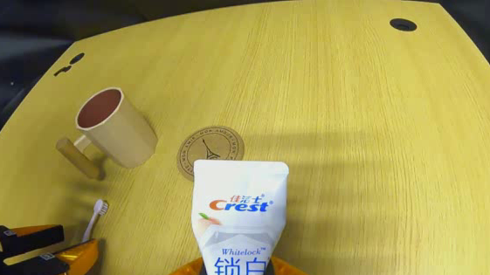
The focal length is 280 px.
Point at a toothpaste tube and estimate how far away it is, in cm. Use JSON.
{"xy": [238, 208], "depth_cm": 13.5}
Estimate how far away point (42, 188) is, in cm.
41.0
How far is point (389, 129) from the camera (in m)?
0.298
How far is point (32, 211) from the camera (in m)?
0.383
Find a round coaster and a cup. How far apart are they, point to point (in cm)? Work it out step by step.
Round coaster: pixel (216, 142), depth ≈ 36.3 cm
Cup: pixel (111, 122), depth ≈ 31.1 cm
Difference in the image plane ≈ 12.6 cm
Depth difference = 36.3 - 31.1 = 5.2 cm
Distance = √(difference in the image plane² + depth difference²) = √(12.6² + 5.2²) = 13.6 cm
